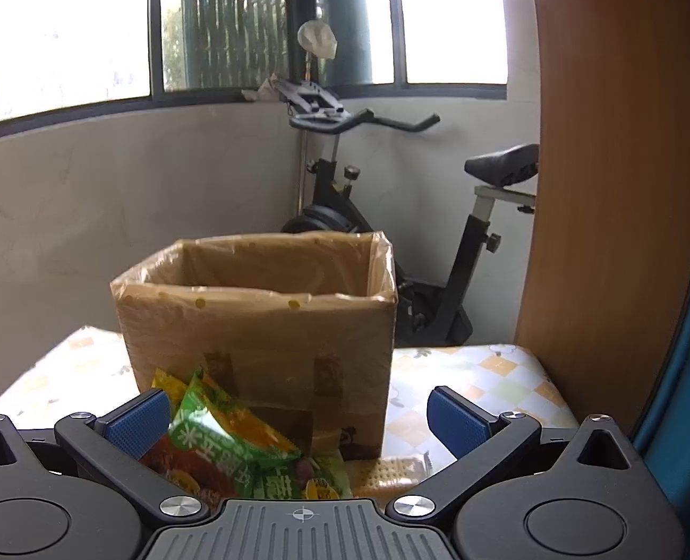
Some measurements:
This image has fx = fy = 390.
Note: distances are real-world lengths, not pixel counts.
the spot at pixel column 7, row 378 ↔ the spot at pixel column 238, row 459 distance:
1231 millimeters
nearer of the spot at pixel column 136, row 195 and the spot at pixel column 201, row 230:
the spot at pixel column 136, row 195
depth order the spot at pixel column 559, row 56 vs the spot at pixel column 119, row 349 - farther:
the spot at pixel column 119, row 349
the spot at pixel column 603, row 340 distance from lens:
610 millimeters
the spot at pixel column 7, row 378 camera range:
934 millimeters
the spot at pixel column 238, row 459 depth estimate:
281 millimeters
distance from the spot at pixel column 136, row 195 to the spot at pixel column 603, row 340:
1393 millimeters
